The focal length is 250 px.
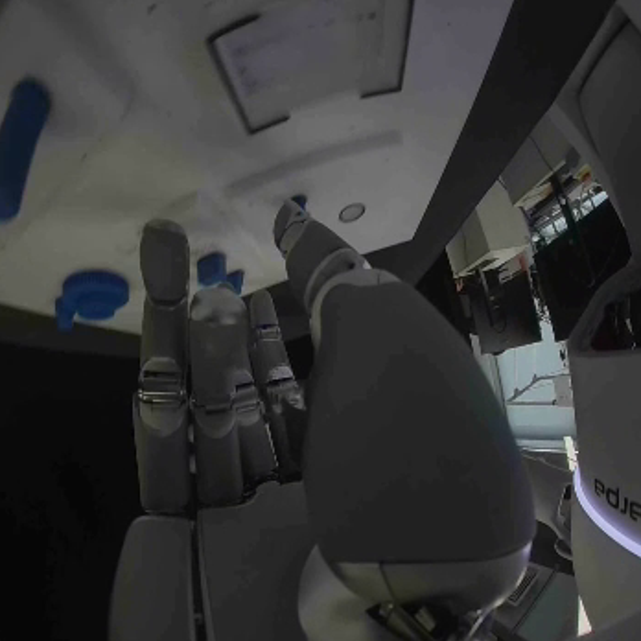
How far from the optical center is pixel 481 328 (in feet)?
4.850

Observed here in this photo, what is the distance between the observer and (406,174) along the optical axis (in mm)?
167

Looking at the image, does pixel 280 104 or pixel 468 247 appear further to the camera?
pixel 468 247

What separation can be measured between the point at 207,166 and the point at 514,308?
1677 millimetres

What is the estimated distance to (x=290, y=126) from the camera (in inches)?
4.31

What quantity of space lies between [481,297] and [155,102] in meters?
1.809

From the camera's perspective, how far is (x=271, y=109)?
8.2 cm

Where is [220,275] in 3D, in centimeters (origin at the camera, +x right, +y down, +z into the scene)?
(-7.7, -2.8, 18.2)

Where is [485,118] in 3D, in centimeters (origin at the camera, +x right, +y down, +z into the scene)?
(11.1, -11.1, 12.6)

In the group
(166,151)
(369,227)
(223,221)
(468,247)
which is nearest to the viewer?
(166,151)

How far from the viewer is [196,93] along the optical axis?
79 millimetres

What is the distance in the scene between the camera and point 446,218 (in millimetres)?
263

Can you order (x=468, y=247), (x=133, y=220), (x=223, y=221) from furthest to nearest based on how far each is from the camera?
(x=468, y=247) > (x=223, y=221) > (x=133, y=220)

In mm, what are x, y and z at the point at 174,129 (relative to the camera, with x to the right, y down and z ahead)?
(-66, -70, 89)

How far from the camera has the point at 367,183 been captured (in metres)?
0.164

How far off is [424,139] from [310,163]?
3.04 inches

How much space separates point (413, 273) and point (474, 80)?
356 mm

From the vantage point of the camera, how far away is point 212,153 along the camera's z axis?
4.31 inches

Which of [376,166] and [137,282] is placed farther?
[137,282]

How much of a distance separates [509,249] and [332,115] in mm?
1615

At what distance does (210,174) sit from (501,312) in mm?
1709

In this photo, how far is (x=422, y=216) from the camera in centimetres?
24.2

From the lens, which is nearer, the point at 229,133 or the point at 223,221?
the point at 229,133
